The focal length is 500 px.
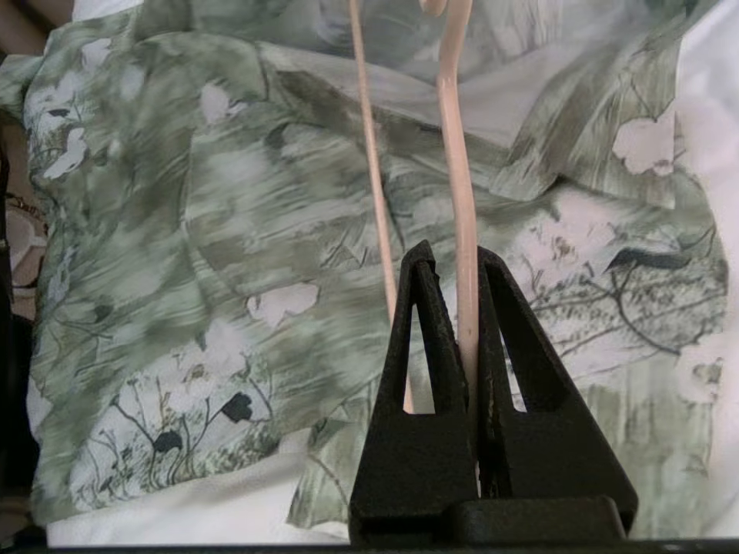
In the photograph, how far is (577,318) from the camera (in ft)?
0.73

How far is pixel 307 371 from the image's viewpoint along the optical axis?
0.26 meters

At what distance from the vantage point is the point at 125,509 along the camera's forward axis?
0.909 ft

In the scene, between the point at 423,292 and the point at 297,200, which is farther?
the point at 297,200

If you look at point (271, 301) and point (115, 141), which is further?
point (115, 141)

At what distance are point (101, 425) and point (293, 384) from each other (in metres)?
0.13

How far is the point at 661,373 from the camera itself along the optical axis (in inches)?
7.88

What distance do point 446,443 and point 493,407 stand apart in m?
0.01

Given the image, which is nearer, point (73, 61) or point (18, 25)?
point (73, 61)

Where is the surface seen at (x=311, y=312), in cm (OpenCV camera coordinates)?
(-3.0, 1.9, 27.0)

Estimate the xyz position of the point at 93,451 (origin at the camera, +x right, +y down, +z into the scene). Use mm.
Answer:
(-156, 99, 297)

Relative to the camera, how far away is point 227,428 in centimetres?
26.1

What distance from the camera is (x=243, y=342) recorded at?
0.28m

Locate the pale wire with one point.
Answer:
[461,231]

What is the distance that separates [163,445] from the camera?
27.4cm

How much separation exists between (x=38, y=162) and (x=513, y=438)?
48.7 cm

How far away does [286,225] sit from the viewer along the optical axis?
0.31m

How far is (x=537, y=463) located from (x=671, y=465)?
0.15 m
